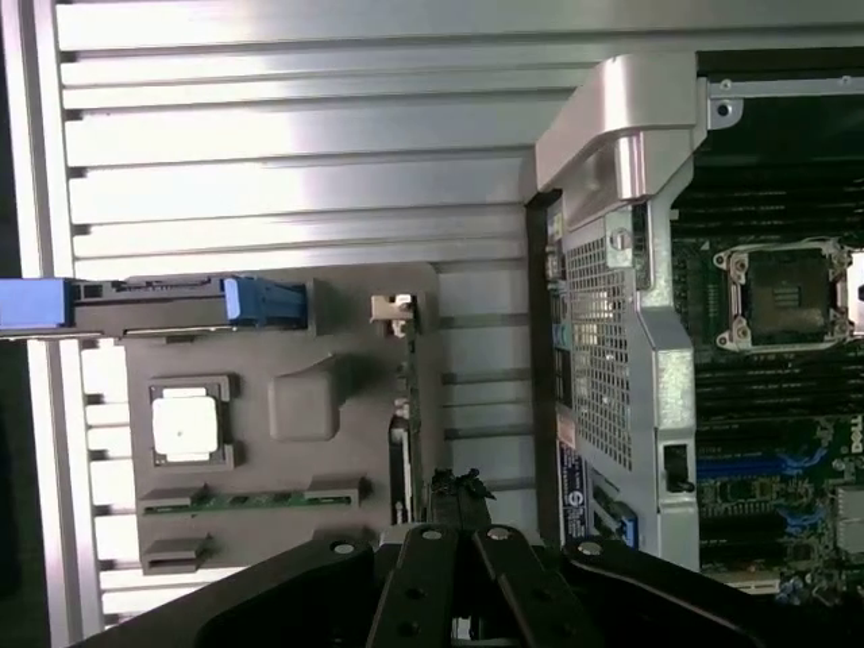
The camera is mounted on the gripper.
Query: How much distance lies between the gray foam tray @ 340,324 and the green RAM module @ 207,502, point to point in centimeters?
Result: 14.9 centimetres
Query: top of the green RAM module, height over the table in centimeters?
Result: 3.3 centimetres
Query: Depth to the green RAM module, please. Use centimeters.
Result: 35.4 centimetres
